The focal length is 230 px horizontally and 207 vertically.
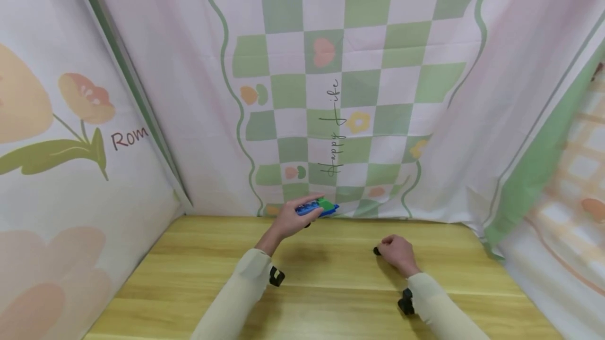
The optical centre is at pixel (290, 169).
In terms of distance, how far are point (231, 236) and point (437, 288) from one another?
0.558 meters

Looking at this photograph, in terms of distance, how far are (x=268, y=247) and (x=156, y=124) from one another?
48.7 centimetres

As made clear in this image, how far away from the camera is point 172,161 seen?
0.698 meters

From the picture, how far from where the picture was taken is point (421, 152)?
1.936ft

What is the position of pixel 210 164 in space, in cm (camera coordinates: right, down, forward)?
(-24.4, -1.8, 68.7)

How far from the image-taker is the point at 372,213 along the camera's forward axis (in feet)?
2.448

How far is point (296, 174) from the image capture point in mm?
688

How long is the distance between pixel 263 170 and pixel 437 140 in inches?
19.29

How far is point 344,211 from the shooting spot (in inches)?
29.81

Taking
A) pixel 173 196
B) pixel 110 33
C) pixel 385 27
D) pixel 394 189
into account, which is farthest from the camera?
pixel 173 196

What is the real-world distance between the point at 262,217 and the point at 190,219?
0.870 feet

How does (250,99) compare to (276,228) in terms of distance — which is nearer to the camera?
(276,228)

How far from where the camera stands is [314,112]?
0.545 metres

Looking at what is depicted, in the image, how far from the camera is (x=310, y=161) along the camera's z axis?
64.9 centimetres

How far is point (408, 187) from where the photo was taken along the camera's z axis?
702mm

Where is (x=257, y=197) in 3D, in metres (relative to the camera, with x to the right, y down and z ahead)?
(-0.113, 0.104, 0.759)

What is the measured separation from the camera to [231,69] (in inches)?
19.67

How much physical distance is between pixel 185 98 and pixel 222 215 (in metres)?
0.485

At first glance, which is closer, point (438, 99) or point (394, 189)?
point (438, 99)

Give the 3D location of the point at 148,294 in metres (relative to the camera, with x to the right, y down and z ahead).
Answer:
(-0.364, 0.355, 0.578)

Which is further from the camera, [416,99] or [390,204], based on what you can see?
[390,204]

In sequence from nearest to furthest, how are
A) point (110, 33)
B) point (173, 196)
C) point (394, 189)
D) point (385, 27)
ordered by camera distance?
point (385, 27)
point (110, 33)
point (394, 189)
point (173, 196)

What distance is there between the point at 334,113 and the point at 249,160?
0.281 metres
